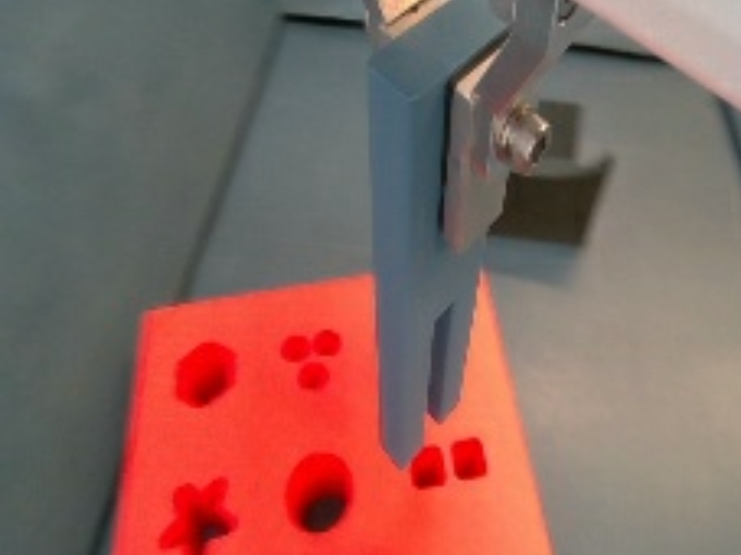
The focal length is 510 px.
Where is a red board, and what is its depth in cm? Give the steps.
Location: (266, 537)
Edge pixels: (122, 492), (533, 492)
Size in the image = 533 - 122 = 411 px
Actual size ~ 23.1 cm
Distance = focal length * actual size / size in the image = 510 * 23.1 / 411 = 28.7 cm
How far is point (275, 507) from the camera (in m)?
0.282
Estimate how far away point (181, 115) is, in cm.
44.1
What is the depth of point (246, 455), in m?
0.296
